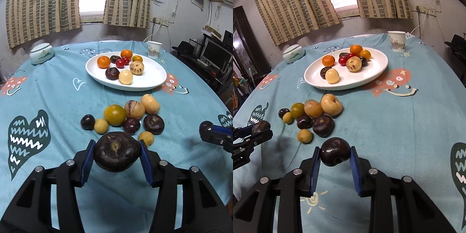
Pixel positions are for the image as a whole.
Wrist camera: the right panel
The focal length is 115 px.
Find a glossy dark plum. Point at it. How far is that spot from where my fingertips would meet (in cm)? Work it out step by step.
Where the fingertips would meet: at (336, 152), depth ≈ 12.9 cm
Glossy dark plum: at (335, 154), depth ≈ 10.7 cm
Forward = object depth − fingertip depth = 10.7 − 12.9 = -2.2 cm
Right of the fingertips ≈ -0.2 cm
Down from the fingertips ≈ -0.4 cm
Distance = √(forward² + right² + down²) = √((-2.2)² + (-0.2)² + (-0.4)²) = 2.2 cm
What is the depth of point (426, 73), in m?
0.222
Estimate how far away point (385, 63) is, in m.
0.260
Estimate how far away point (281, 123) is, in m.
0.271
